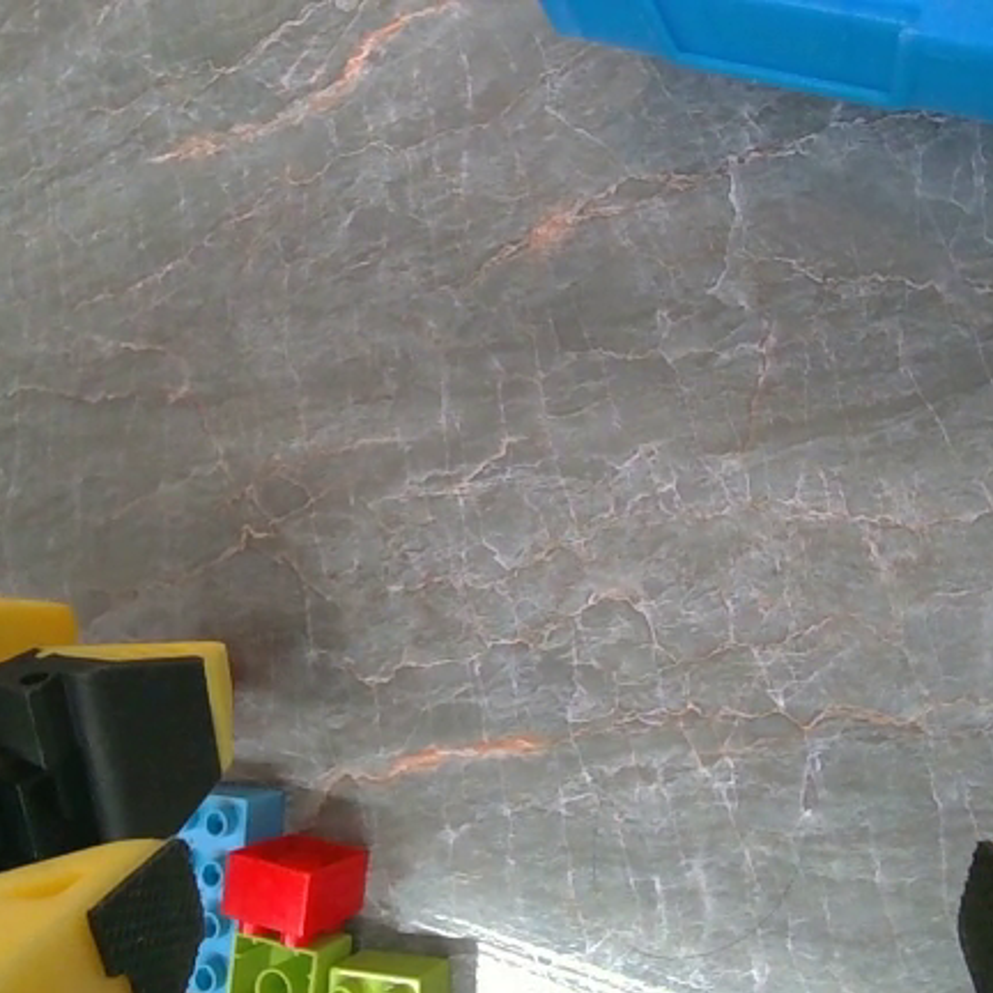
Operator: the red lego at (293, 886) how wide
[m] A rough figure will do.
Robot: 0.04 meters
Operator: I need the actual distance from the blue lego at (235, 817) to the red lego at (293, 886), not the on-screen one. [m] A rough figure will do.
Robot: 0.04 meters
